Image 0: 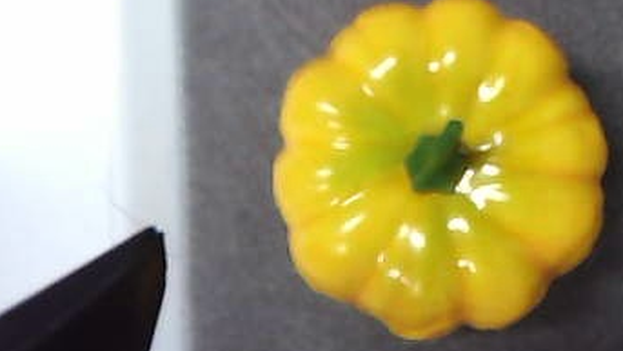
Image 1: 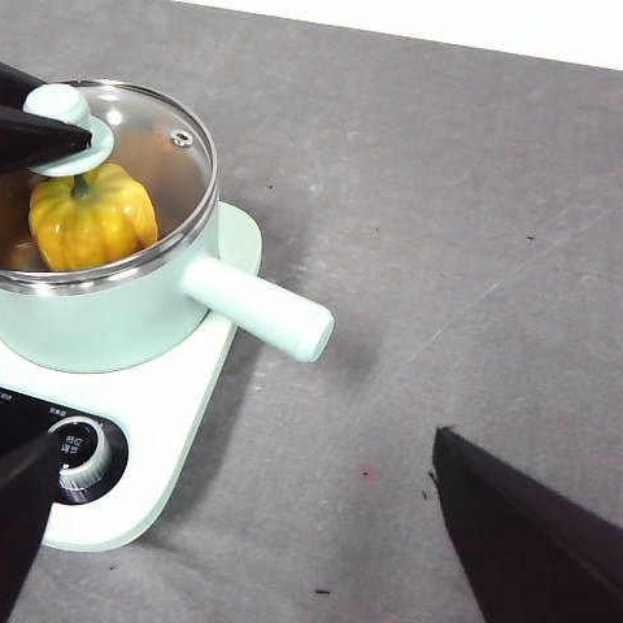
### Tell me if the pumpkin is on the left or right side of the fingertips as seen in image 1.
left

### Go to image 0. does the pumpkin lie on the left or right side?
right

